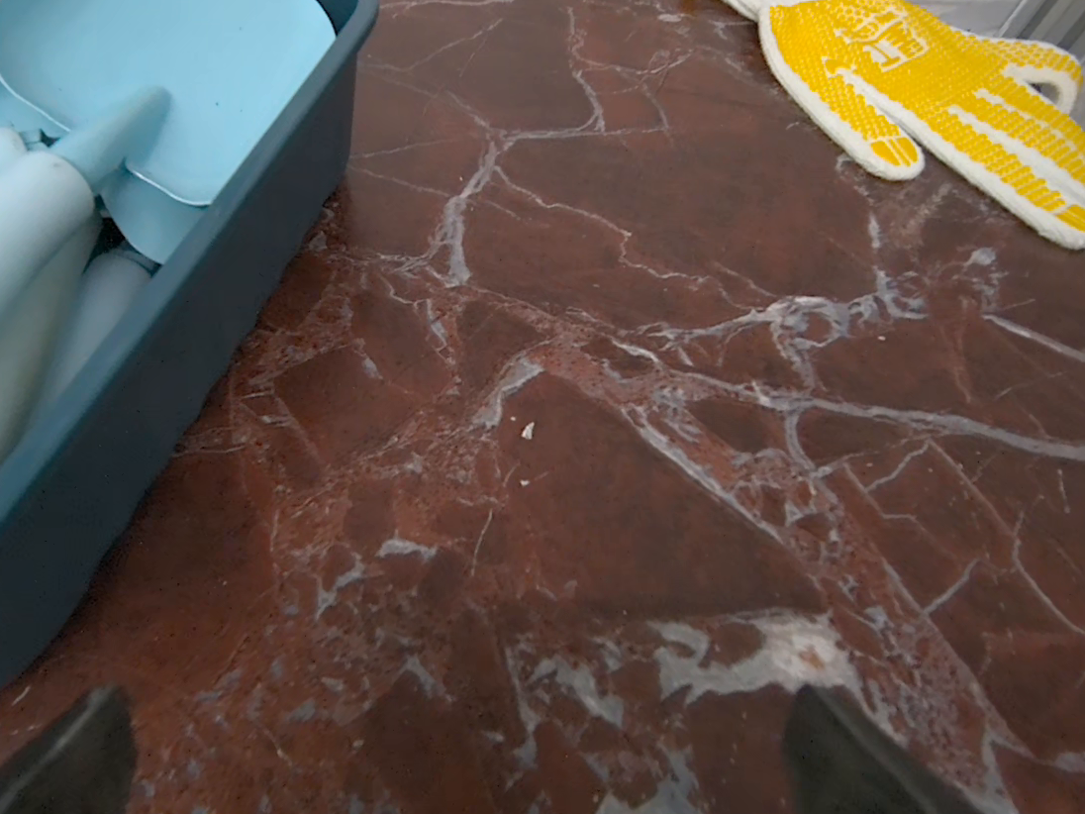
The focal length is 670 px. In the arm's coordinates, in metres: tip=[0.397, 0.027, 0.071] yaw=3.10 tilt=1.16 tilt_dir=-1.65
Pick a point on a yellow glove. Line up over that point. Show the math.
Yellow glove: at (896, 79)
Spot straight below the gripper: (433, 785)
Error right in the picture ~ 0.214 m
Error up in the picture ~ 0.274 m
Picture right, in the arm's axes = (cos(yaw), sin(yaw)) = (cos(3.10), sin(3.10)) = (-0.999, 0.042)
Picture up, in the arm's axes = (-sin(yaw), cos(yaw)) = (-0.042, -0.999)
Move = error right * picture right + error up * picture up = 0.214 * (-0.999, 0.042) + 0.274 * (-0.042, -0.999) = (-0.225, -0.265) m
New position = tip + move = (0.397, 0.027) + (-0.225, -0.265) = (0.172, -0.238) m
Length of the move = sqrt((-0.225)**2 + (-0.265)**2) = 0.348 m
Already lined up (within 0.02 m)? 0.348 >= 0.02, so no
